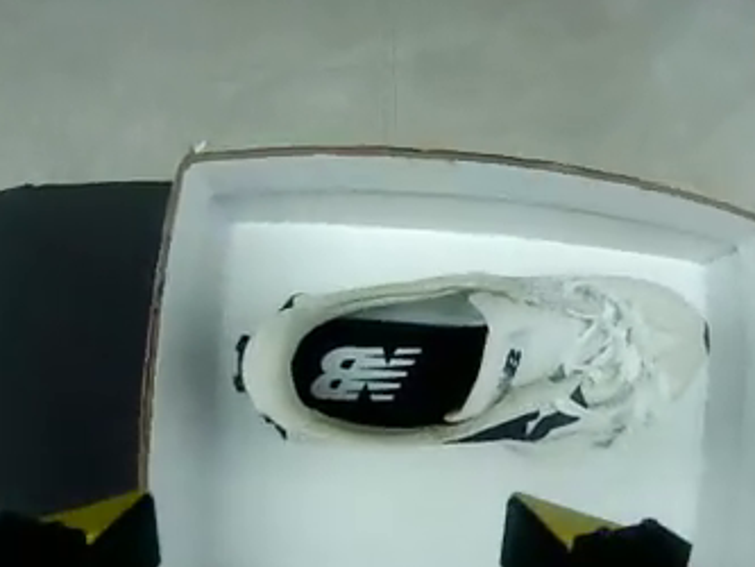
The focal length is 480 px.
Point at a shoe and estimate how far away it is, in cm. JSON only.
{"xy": [341, 388], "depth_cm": 25.8}
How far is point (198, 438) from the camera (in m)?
0.271
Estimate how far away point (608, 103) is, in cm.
112.4
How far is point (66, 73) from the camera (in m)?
1.280
